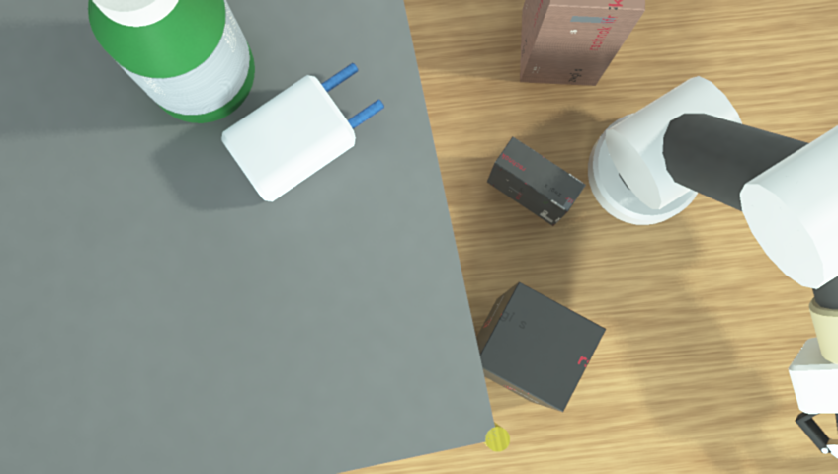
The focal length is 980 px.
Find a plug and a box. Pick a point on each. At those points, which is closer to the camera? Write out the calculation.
Plug: at (293, 134), depth ≈ 39.4 cm
Box: at (573, 39), depth ≈ 81.0 cm
Comparison: 39.4 < 81.0
Closer: plug
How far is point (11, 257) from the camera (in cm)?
41.1
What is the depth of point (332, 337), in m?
0.41
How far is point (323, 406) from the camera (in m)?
0.40
